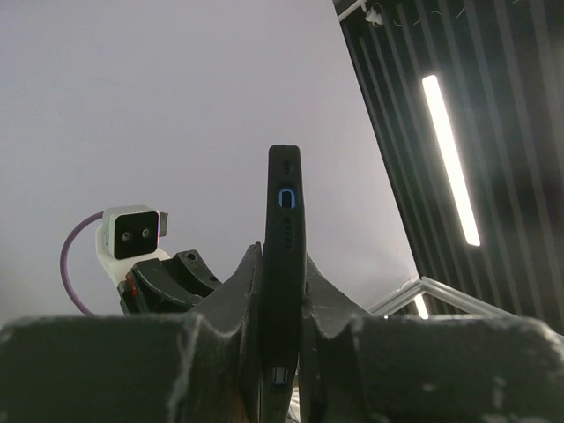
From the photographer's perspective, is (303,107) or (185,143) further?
(303,107)

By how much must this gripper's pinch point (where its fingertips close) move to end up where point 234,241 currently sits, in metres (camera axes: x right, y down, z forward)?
(-0.120, 0.049, 0.689)

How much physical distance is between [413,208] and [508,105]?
1127 millimetres

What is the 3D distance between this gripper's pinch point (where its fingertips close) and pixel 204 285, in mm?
155

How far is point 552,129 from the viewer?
1.615m

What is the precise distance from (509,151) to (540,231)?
458 mm

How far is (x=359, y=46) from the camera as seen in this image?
9.086ft

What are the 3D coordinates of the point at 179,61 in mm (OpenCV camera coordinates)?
(-231, -335, 748)

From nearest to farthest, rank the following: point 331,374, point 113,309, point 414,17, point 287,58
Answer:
point 331,374
point 113,309
point 287,58
point 414,17

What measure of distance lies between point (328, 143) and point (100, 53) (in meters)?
0.544

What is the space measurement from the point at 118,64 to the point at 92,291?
1.590 feet

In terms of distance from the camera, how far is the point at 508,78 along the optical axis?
1730 millimetres

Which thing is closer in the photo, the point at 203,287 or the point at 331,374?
the point at 331,374

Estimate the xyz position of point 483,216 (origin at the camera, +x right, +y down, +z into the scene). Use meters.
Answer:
(1.236, 0.013, 2.131)

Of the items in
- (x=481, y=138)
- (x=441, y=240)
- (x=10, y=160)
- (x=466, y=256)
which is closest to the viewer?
(x=10, y=160)

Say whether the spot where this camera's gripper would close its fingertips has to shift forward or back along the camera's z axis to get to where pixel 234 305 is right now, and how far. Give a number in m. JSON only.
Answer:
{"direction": "back", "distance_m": 0.064}

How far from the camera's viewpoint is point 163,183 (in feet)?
2.515

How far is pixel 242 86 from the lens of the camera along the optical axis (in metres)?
0.801

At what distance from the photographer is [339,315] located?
0.077 meters

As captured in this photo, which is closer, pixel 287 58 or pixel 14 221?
pixel 14 221

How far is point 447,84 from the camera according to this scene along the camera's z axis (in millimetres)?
2075

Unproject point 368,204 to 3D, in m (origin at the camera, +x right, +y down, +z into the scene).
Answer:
(0.232, -0.026, 0.953)

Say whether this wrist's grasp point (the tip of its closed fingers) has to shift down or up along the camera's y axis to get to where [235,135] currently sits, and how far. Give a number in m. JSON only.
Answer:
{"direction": "up", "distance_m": 0.203}

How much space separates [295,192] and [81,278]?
0.773 meters

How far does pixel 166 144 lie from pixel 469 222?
2068 millimetres

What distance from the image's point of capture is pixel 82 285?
0.735 meters

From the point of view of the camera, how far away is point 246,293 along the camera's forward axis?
0.309 ft
